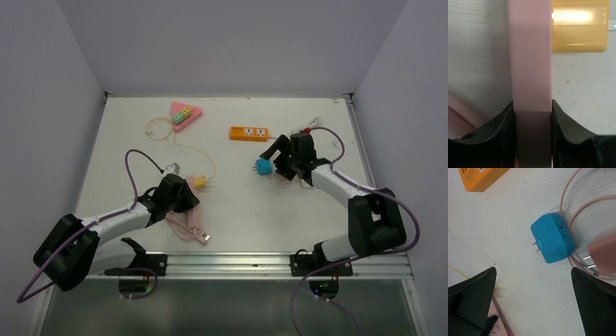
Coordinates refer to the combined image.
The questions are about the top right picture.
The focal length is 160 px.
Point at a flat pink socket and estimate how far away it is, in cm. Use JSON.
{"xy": [529, 37], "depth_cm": 9.8}
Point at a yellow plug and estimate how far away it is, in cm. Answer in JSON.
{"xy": [580, 23], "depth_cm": 11.5}
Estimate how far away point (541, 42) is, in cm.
9.9
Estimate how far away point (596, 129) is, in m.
0.229
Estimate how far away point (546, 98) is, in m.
0.108
